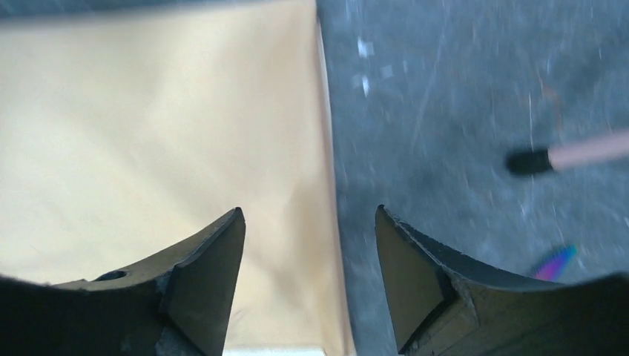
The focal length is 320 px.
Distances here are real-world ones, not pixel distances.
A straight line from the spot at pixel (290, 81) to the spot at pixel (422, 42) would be 9.5 cm long.
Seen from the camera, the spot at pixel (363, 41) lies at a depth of 21.8 cm.
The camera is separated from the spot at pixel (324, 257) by 22.4 cm.
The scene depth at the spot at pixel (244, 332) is 22.5 cm.
